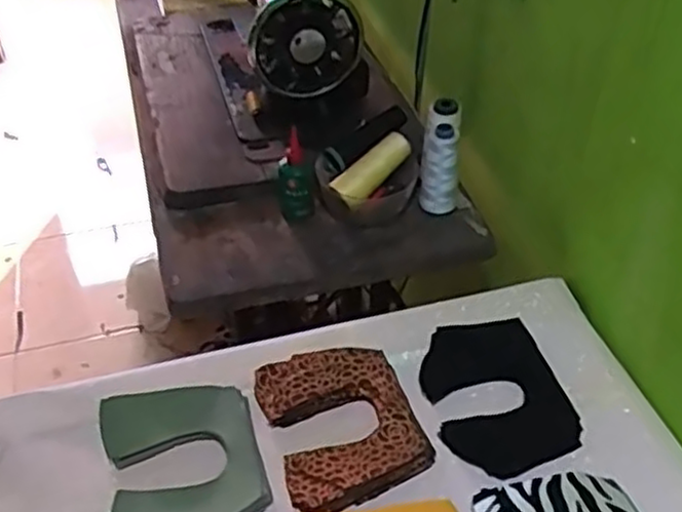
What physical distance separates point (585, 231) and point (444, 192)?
0.194 meters

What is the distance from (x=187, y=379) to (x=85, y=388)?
0.100 m

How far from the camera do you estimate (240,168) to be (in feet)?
3.296

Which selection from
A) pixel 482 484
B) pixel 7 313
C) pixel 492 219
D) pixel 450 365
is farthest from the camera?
pixel 7 313

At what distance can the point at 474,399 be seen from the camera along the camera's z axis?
28.79 inches

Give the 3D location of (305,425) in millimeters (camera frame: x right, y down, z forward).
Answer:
(-33, 159, 722)

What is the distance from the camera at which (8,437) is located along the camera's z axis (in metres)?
0.708

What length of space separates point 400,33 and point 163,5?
444 millimetres

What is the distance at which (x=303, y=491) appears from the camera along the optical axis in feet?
2.115

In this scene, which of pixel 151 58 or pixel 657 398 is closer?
pixel 657 398

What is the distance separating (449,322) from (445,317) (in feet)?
0.033

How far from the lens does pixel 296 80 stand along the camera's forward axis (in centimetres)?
97.9

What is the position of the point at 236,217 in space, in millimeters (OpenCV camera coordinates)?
(-132, -49, 972)

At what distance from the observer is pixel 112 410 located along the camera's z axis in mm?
695

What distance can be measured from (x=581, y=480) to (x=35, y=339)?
4.943 ft

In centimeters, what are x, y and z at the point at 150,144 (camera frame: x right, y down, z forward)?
(-25.5, -15.0, 102.7)

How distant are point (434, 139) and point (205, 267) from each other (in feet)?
1.003

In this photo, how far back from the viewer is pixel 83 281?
205.8 centimetres

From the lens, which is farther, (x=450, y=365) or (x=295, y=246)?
(x=295, y=246)

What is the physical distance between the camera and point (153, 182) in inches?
38.98

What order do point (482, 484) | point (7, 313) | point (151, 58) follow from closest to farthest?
point (482, 484) → point (151, 58) → point (7, 313)

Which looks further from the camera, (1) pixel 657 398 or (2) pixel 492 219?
(2) pixel 492 219

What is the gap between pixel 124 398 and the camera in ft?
2.300
